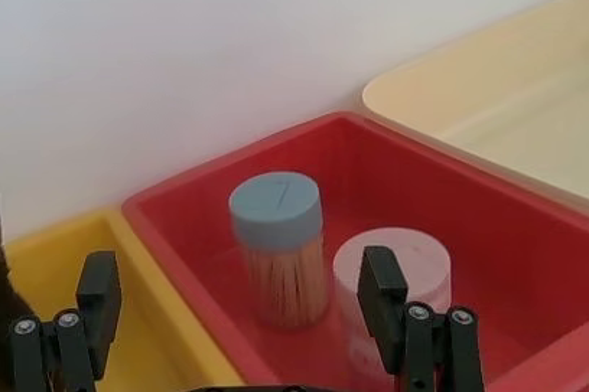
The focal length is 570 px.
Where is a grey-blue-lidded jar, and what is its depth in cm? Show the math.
Pixel: (275, 209)
Endpoints: (271, 173), (291, 329)
Span in pixels = sqrt((291 - 271)^2 + (329 - 173)^2) = 157 px
True span: about 9.2 cm
Distance = focal length * true span / span in pixels = 570 * 9.2 / 157 = 33.4 cm
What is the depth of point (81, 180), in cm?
36.4
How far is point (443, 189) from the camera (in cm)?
34.2
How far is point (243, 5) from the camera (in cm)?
37.5
